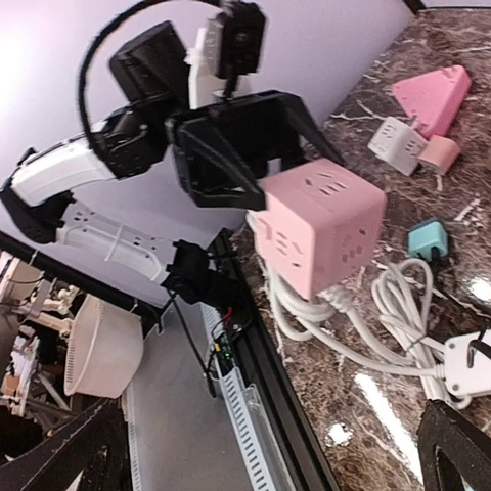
### Were the two exactly the same model, which would appear tinier in this gripper's view, the small teal plug at [428, 235] or the pink adapter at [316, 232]?
1: the small teal plug
2: the pink adapter
1

### Suppose the pink adapter is pushed on its left side, camera view. Does it slide toward the white plug at [396, 143]?
1: no
2: yes
2

### To increase the gap between the small teal plug at [428, 235] and the pink adapter by moving only the small teal plug at [428, 235], do I sweep it left or right in the image?
1: left
2: right
2

### Scanning the photo bottom row first and moving up, which gets encountered later, the pink adapter or the white plug at [396, 143]?
1: the white plug
2: the pink adapter
1

### Pushing a blind up over this picture from the bottom, which disappears first: the white plug at [396, 143] or the pink adapter?
1: the white plug
2: the pink adapter
2

